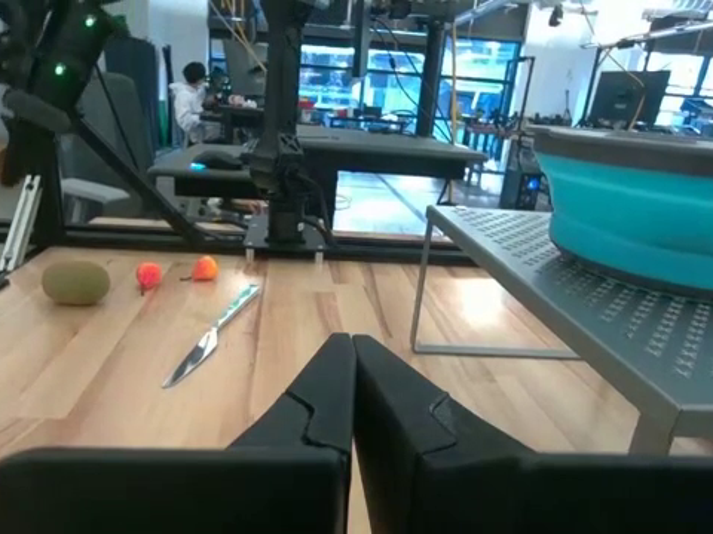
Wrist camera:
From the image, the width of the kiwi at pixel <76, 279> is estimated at 52 mm.
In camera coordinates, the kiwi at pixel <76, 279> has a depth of 537 mm.
